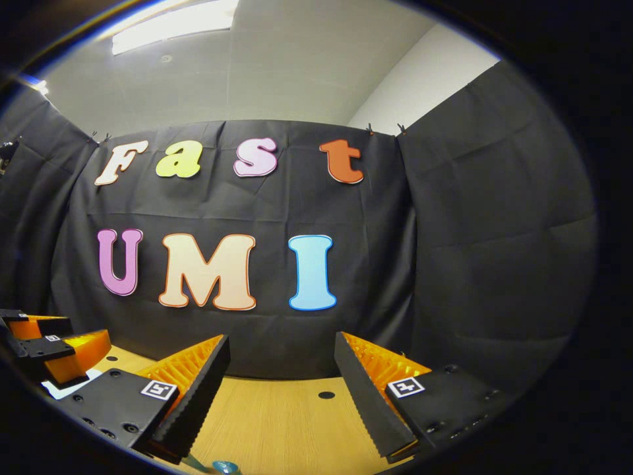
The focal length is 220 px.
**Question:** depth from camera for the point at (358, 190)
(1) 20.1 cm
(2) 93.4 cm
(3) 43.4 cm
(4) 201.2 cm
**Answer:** 2

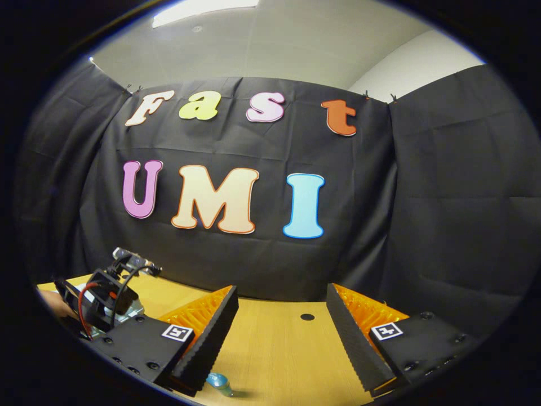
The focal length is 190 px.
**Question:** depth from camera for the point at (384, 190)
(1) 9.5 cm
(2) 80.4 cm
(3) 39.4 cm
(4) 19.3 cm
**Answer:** 2

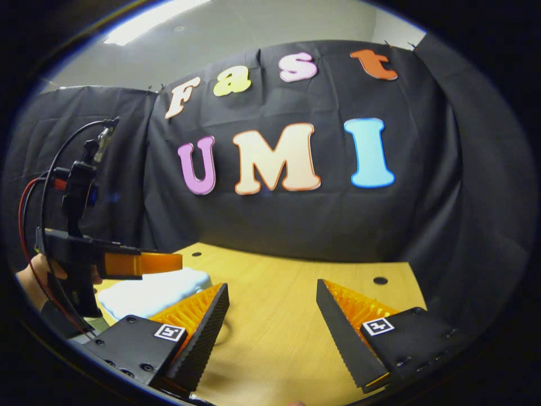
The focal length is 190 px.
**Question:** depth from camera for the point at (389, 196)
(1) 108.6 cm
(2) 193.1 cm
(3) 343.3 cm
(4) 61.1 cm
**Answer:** 4

